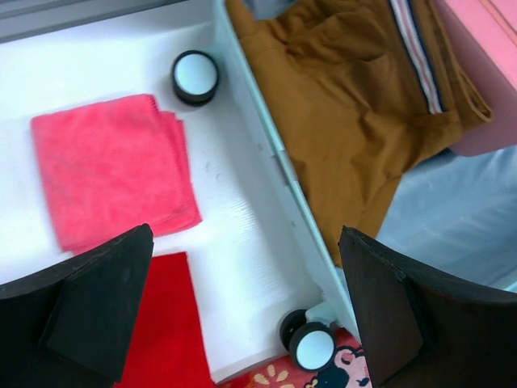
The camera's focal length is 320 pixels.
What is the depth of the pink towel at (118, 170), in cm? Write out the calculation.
Real span ~ 15.4 cm
Edge pixels: (44, 187), (187, 156)
Span in pixels = sqrt((187 - 44)**2 + (187 - 156)**2) = 146 px
Distance from the camera = focal length * real span / span in pixels = 320 * 15.4 / 146 = 33.8 cm
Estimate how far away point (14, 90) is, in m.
0.358
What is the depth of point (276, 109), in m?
0.301
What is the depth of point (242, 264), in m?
0.391
